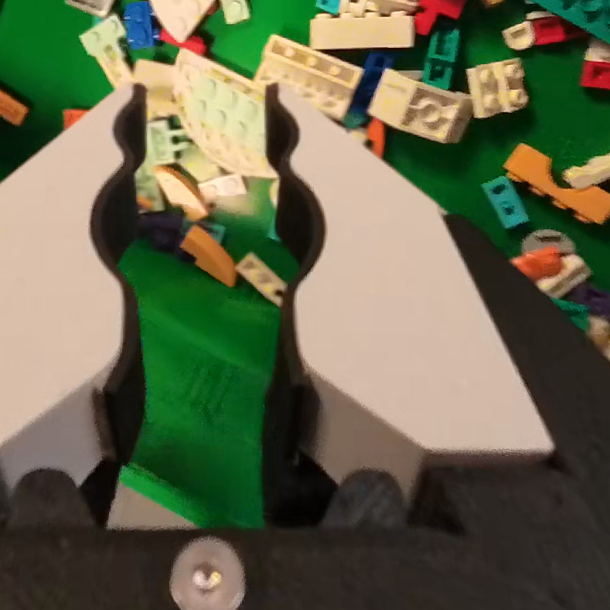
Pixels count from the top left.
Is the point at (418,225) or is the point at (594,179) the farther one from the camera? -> point at (594,179)
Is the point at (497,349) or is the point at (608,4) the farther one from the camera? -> point at (608,4)
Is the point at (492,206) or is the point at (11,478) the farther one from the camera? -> point at (492,206)
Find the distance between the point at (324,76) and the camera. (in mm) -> 195
